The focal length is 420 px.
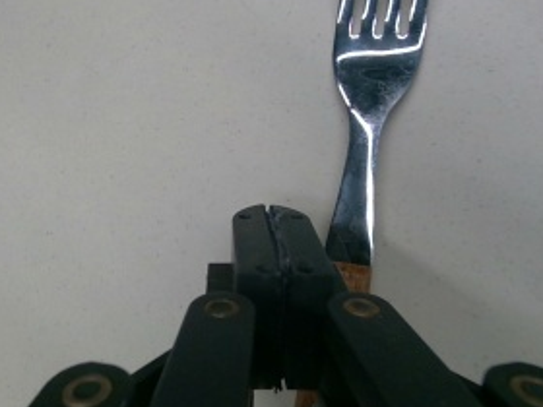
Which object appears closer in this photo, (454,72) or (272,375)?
(272,375)

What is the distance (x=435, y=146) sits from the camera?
11.7 centimetres

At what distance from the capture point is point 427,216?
0.12m

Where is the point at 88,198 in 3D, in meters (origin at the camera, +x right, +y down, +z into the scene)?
(-0.062, -0.002, 0.136)

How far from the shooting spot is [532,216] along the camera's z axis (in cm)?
11.0

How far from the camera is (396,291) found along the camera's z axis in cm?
11.4

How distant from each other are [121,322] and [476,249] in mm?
104

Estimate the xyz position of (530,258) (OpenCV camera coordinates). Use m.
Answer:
(0.063, 0.014, 0.109)

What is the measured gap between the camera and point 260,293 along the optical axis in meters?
0.08

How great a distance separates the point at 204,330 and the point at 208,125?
8.0 cm

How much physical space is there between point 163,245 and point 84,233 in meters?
0.03

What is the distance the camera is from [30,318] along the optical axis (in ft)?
0.44

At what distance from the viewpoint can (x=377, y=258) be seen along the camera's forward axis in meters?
0.12

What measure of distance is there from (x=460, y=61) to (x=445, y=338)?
0.241 ft

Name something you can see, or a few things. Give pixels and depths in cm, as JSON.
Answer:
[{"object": "fork", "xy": [369, 107], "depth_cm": 12.2}]

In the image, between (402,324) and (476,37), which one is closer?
(402,324)

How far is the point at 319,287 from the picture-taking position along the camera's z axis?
7.7 centimetres

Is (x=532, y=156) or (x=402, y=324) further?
(x=532, y=156)
